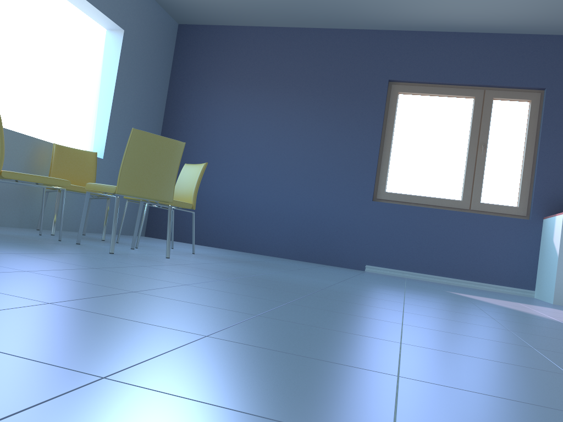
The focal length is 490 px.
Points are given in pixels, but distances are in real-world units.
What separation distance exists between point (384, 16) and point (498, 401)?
4.58 metres

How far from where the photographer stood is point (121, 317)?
107 centimetres

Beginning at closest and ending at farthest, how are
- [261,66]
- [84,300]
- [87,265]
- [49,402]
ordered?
[49,402]
[84,300]
[87,265]
[261,66]

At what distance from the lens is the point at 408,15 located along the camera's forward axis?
4675 millimetres

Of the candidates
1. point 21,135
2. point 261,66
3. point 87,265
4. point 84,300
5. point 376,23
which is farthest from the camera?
point 261,66

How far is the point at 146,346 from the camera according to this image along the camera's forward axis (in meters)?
0.86

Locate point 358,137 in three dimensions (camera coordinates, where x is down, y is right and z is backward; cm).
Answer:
(-76, 79, -503)

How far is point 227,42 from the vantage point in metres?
5.50

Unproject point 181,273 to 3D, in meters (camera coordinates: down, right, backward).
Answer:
(0.28, -0.44, -2.15)

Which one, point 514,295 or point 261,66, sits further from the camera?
point 261,66

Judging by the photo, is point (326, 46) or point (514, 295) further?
point (326, 46)

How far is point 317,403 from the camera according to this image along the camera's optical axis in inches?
27.2

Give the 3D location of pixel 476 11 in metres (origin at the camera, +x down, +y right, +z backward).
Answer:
(-1.81, 1.77, -4.42)

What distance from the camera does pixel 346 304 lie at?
6.20ft

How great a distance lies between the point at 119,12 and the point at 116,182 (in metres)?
1.62

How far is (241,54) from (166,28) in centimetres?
88

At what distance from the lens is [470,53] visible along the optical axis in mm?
4827

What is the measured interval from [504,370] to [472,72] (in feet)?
14.2

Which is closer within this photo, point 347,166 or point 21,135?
point 21,135

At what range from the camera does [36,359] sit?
2.31 feet

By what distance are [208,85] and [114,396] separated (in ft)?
17.1

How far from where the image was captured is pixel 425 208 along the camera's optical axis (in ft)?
15.8

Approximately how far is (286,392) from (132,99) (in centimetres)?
474
